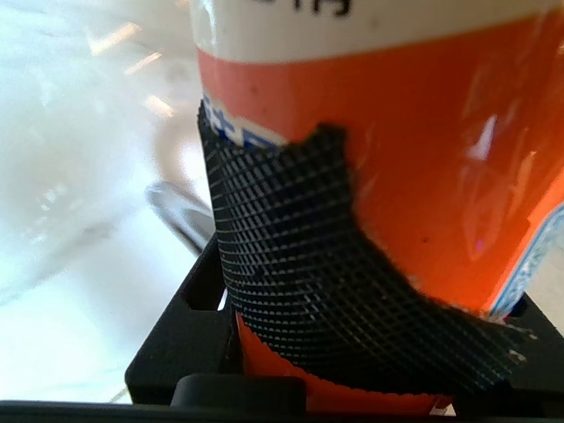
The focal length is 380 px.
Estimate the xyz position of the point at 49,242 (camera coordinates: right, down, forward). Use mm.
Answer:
(-226, 30, 387)

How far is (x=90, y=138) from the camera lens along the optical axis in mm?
366

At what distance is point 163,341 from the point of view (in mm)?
82

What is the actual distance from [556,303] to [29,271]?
591mm

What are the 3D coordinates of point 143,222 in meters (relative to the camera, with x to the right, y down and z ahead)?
(-0.151, 0.013, 0.431)

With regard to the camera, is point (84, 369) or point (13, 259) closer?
point (13, 259)

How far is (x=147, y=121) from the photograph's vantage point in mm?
384

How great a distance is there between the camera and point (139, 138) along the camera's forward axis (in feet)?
1.27

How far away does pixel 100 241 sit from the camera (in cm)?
41.5

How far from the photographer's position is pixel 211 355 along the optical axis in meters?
0.08

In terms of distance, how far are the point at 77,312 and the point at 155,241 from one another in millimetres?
115

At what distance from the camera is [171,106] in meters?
0.39

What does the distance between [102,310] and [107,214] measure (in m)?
0.12

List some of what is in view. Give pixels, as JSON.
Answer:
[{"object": "orange bottle", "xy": [429, 175]}]

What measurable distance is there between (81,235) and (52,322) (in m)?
0.11

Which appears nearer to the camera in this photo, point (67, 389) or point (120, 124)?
point (120, 124)

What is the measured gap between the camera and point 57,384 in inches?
18.39
